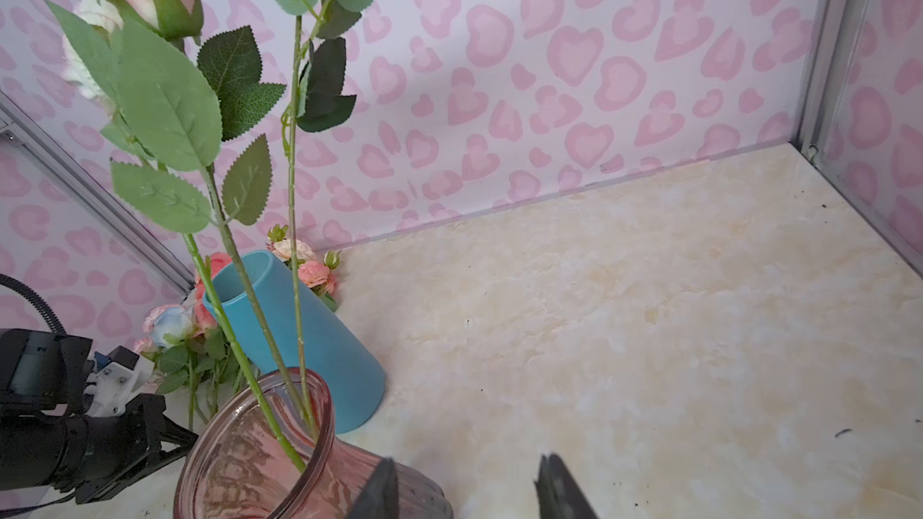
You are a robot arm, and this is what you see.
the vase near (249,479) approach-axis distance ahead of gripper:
0.099 meters.
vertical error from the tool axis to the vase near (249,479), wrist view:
0.138 meters down.
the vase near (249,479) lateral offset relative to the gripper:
0.132 meters left.
